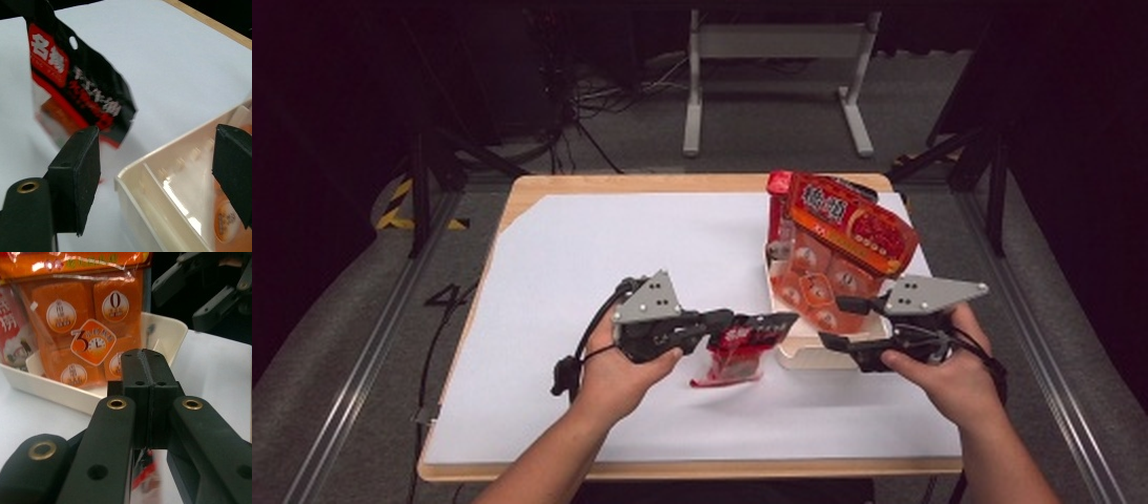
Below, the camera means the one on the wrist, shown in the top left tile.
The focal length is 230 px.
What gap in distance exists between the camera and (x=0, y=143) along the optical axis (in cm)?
28.8

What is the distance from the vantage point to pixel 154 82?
36.9 centimetres

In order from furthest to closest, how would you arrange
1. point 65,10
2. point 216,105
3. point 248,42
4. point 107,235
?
point 65,10, point 248,42, point 216,105, point 107,235

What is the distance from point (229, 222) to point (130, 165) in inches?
3.69

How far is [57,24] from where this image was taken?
0.508ft

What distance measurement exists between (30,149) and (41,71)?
134 mm

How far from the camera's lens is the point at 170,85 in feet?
1.192

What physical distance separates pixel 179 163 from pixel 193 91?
5.90 inches

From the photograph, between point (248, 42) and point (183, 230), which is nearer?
point (183, 230)

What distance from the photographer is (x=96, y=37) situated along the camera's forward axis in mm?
463

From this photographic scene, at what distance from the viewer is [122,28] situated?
1.600ft

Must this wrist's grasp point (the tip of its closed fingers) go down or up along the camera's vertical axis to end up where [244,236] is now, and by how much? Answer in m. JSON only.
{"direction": "down", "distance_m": 0.072}

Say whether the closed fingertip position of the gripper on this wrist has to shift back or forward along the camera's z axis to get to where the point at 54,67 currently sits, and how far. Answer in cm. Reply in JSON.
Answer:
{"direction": "forward", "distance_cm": 6.1}

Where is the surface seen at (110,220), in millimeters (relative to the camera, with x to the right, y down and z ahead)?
(-15, 93, 225)

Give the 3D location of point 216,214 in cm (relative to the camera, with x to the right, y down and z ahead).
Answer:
(8.2, 8.0, 20.0)

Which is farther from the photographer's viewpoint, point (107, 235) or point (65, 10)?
point (65, 10)

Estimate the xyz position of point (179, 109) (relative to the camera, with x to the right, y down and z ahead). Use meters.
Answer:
(0.079, -0.024, 0.327)

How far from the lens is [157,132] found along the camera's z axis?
0.298m

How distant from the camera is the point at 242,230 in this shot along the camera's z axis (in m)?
0.165

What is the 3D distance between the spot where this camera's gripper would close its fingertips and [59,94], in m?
0.106

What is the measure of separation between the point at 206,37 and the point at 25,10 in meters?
0.413

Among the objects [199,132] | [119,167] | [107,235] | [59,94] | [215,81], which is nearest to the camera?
[59,94]

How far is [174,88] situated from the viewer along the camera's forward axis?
35.8cm

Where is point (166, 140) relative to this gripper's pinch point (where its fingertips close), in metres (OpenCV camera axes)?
(0.037, 0.010, 0.178)

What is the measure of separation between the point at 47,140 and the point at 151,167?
143 millimetres

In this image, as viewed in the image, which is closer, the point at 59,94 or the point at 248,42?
the point at 59,94

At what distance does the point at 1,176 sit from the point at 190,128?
0.771 ft
